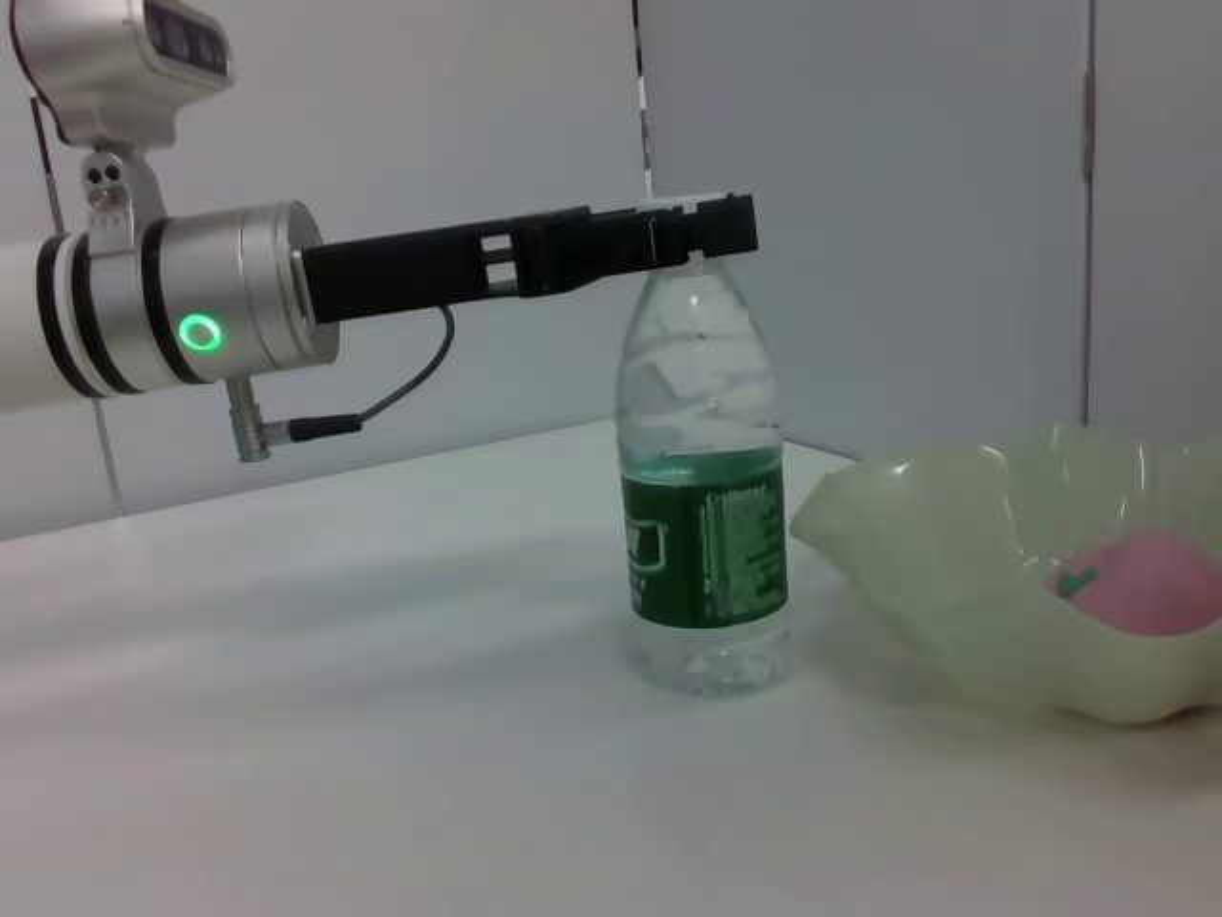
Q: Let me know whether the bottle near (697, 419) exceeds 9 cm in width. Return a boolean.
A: False
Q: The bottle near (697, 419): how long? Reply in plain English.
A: End to end, the bottle near (697, 419) spans about 15.8 cm.
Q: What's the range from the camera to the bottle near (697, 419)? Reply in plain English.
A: The scene depth at the bottle near (697, 419) is 39.5 cm.
